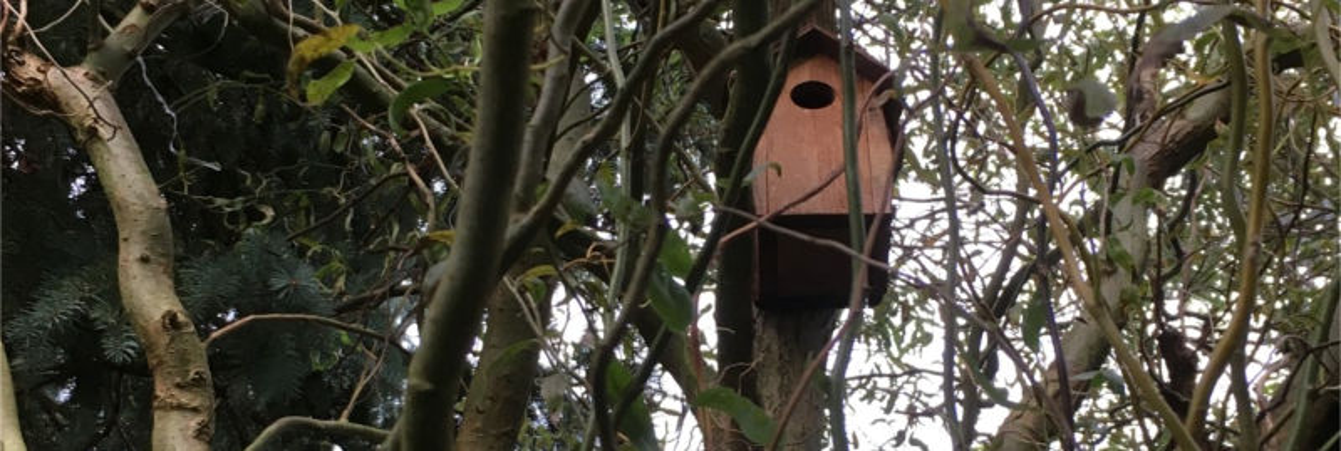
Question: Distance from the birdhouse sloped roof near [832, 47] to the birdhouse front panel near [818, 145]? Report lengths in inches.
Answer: 4.4 in

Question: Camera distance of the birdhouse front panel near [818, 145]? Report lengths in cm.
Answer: 205.6 cm

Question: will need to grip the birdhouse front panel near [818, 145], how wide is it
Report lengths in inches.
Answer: 5.1 in

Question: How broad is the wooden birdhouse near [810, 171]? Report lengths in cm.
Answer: 12.5 cm

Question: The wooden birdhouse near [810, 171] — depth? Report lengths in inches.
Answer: 79.9 in

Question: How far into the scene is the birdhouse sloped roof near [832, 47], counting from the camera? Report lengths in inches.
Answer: 82.9 in

